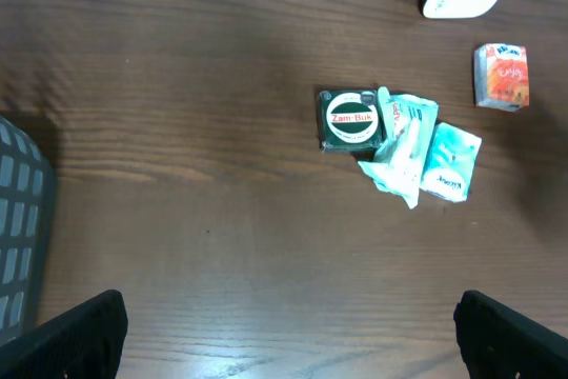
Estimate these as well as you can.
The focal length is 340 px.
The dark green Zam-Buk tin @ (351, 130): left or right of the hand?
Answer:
right
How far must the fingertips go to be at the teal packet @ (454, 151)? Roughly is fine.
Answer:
331 mm
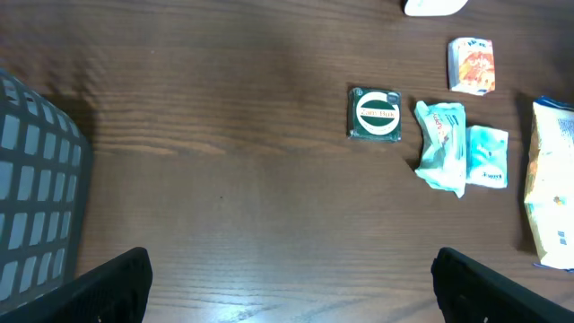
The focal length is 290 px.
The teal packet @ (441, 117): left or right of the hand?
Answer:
right
